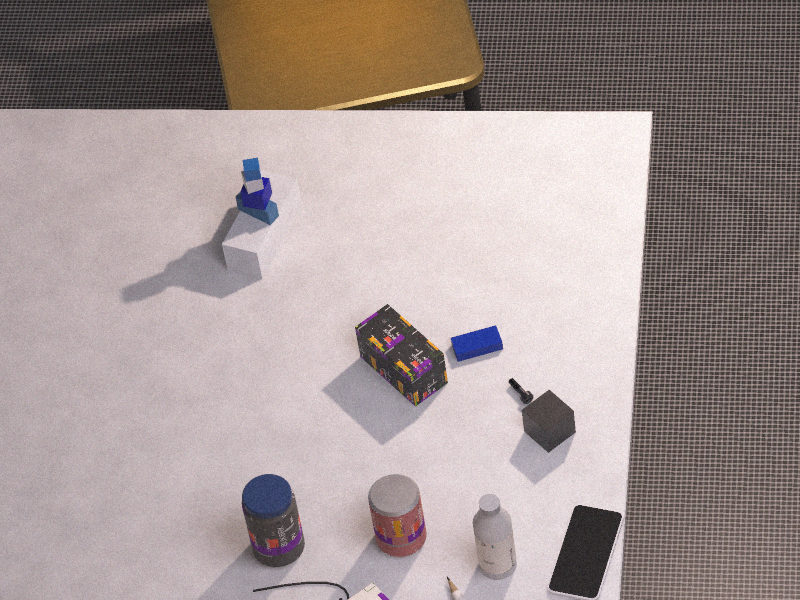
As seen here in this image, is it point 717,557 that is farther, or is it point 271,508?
point 717,557

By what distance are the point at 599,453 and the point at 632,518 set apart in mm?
709

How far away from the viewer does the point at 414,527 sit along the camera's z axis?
183.94 inches

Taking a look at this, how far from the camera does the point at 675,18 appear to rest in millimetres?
6194

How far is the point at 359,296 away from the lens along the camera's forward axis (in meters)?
5.03

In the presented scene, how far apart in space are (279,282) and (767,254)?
1125mm

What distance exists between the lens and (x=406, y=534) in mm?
4673

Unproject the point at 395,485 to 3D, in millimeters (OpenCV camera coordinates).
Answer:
(-6, 264, 4663)

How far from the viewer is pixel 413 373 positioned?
483.1cm

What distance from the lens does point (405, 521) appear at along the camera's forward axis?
4.65m

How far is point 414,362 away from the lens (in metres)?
4.84

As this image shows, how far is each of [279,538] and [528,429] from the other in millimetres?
418

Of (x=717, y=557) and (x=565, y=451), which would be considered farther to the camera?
(x=717, y=557)

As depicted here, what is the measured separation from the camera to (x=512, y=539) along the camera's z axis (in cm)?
463.0

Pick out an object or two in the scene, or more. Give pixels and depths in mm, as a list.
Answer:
- block (548, 421): 4776 mm

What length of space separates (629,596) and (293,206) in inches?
34.53

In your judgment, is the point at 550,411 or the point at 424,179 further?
the point at 424,179

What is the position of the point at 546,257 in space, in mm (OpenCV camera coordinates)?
(226, -65, 5041)
